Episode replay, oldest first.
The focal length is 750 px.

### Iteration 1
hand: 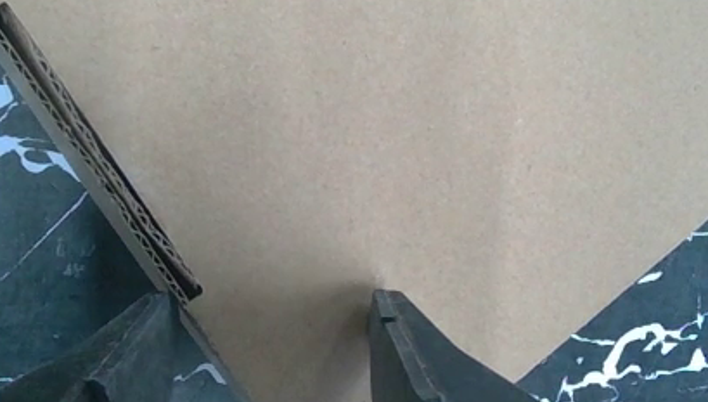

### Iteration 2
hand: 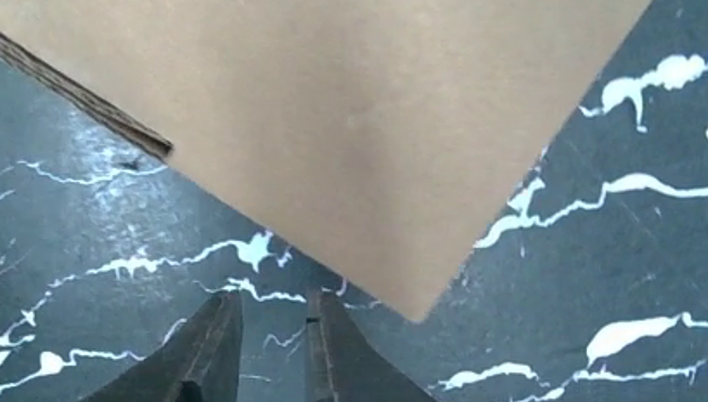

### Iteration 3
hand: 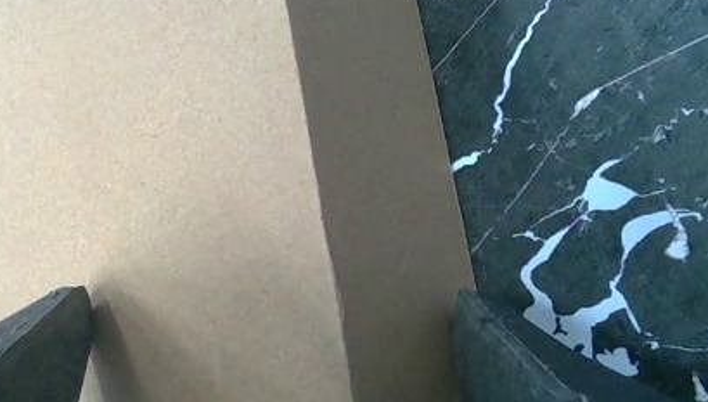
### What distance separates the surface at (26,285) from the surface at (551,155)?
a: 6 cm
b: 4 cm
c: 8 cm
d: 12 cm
d

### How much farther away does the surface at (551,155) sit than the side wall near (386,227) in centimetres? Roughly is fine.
3 cm

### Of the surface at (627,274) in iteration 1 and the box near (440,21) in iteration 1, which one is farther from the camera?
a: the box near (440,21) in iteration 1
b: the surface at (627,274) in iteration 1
b

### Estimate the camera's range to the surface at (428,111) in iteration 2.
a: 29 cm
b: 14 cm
b

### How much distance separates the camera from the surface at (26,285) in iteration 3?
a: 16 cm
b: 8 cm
a

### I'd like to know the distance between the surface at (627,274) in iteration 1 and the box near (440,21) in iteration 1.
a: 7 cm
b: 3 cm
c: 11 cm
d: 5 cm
a

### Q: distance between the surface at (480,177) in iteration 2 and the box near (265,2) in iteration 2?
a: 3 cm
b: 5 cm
b

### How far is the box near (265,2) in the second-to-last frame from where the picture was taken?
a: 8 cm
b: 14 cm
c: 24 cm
b

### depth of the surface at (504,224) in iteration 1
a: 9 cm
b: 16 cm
b

